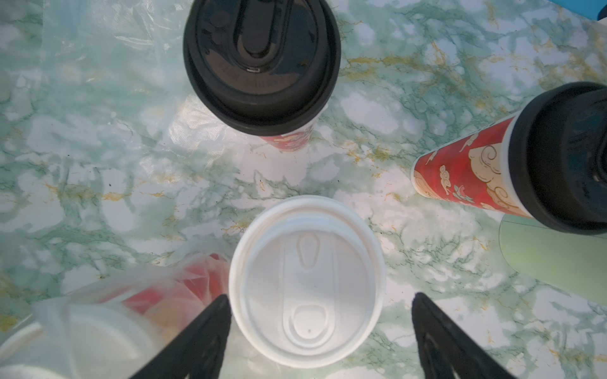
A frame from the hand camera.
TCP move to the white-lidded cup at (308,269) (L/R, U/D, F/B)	left by 0.004 m, up by 0.002 m, forward by 0.018 m
